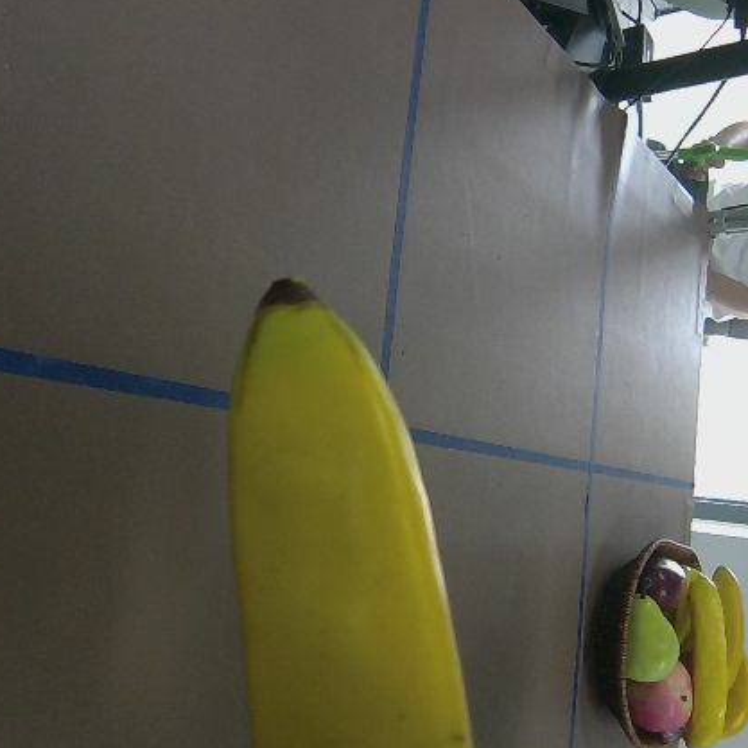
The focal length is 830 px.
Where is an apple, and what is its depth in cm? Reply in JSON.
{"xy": [661, 705], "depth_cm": 88.5}
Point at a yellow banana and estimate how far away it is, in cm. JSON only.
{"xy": [357, 700], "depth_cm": 12.7}
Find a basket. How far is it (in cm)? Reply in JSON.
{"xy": [616, 601], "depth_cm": 90.8}
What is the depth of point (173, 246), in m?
0.435
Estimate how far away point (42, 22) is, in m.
0.373
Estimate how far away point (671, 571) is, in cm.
91.4
